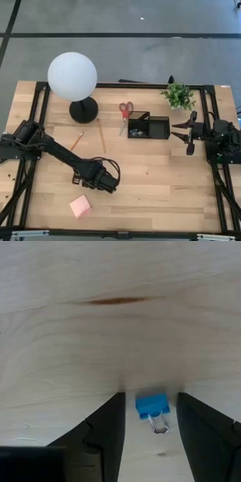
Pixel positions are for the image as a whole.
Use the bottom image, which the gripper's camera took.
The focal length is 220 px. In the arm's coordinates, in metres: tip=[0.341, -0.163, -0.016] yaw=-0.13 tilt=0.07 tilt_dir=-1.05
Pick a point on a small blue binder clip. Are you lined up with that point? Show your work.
Small blue binder clip: pixel (151, 405)
Spot straight below the gripper: (145, 401)
Offset right in the image ~ 0.003 m
Offset up in the image ~ 0.001 m
Image right, in the arm's axes = (cos(yaw), sin(yaw)) = (cos(-0.13), sin(-0.13)) = (0.992, -0.130)
Image up, in the arm's axes = (-sin(yaw), cos(yaw)) = (0.130, 0.992)
Move = offset right * image right + offset up * image up = 0.003 * (0.992, -0.130) + 0.001 * (0.130, 0.992) = (0.003, 0.001) m
New position = tip + move = (0.341, -0.163) + (0.003, 0.001) = (0.344, -0.162) m
Distance to move = sqrt(0.003**2 + 0.001**2) = 0.003 m
Lined up (within 0.02 m)? 0.003 < 0.02, so yes
